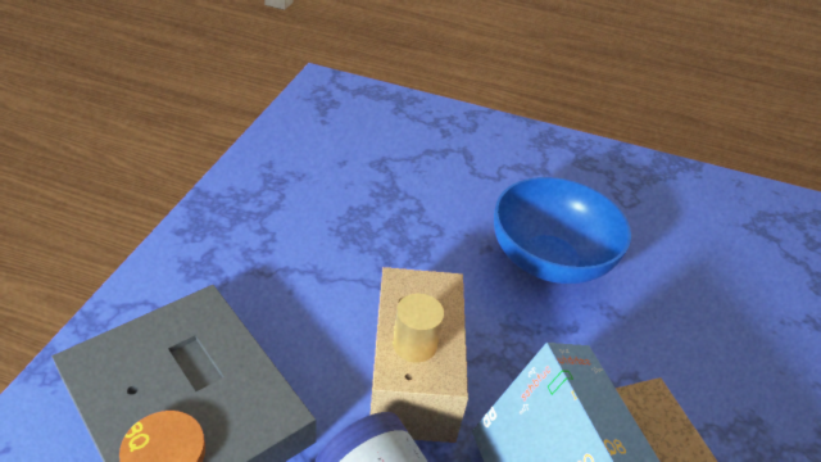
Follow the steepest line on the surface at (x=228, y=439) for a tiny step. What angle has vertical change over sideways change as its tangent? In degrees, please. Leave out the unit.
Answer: 0
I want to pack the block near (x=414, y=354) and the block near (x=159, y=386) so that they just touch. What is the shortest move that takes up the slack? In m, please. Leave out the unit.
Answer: 0.037
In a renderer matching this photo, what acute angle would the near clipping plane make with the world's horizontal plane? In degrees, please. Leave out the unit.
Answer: 47
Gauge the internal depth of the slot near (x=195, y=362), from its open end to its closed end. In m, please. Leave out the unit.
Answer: 0.006
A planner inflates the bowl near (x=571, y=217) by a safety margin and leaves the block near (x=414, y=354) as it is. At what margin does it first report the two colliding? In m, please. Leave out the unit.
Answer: 0.068
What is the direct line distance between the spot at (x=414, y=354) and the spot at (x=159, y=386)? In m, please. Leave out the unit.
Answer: 0.174
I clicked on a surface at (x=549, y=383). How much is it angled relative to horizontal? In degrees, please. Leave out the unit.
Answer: 69
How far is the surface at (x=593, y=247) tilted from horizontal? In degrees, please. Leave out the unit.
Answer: 36
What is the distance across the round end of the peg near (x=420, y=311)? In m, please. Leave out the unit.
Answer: 0.031
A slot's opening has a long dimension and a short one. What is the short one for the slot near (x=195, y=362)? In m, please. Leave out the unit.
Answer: 0.021
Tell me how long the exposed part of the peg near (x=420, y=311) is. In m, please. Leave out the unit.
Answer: 0.035
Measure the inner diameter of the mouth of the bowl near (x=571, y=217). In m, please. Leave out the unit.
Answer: 0.117
